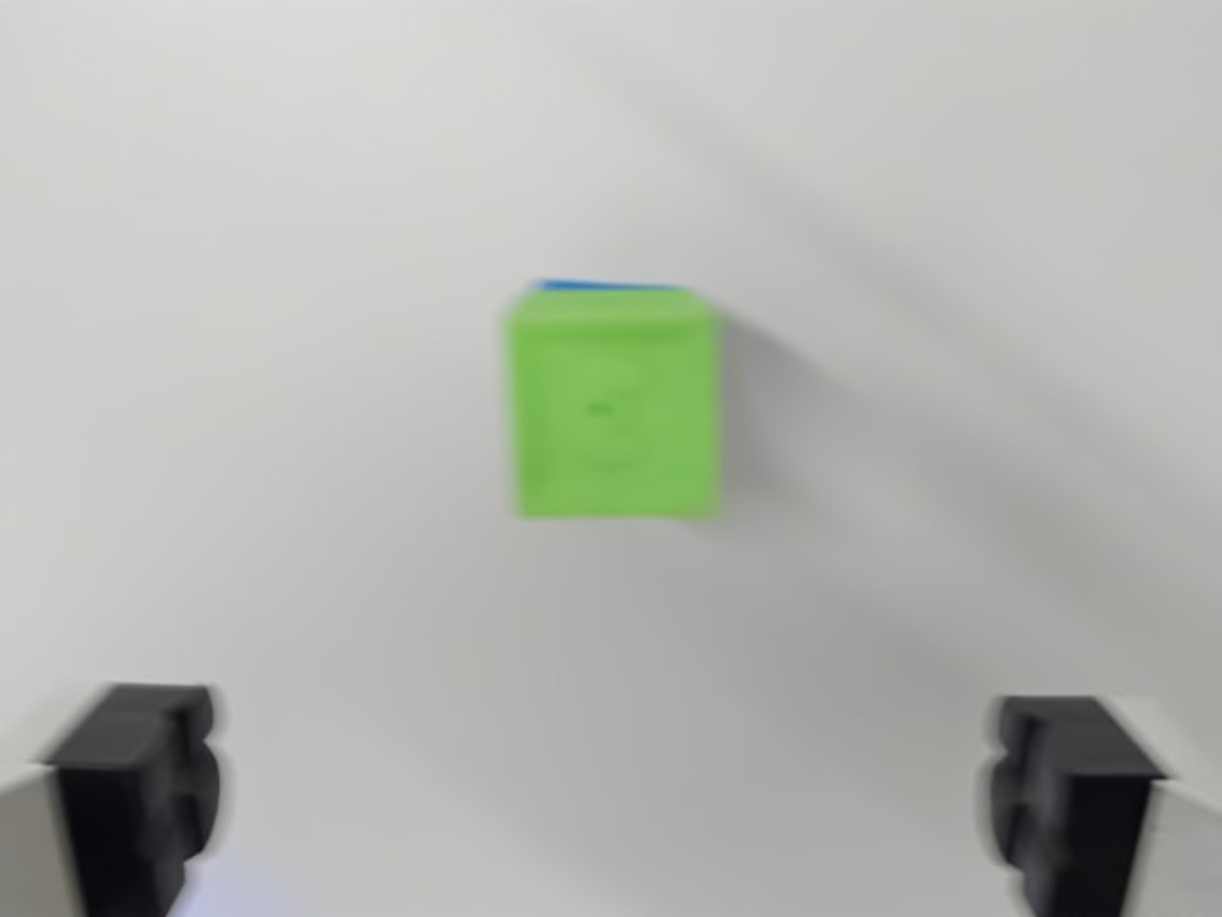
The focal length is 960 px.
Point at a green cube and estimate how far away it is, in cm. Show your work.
Pixel: (613, 363)
Opposite edges: (514, 400), (716, 400)
Size in pixels = 716 − 514 = 202 px
Actual size ≈ 5.2 cm
Distance = focal length × actual size / size in pixels = 960 × 5.2 / 202 = 24.7 cm
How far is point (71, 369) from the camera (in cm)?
34.7
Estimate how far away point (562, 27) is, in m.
0.317
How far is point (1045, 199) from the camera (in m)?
0.332
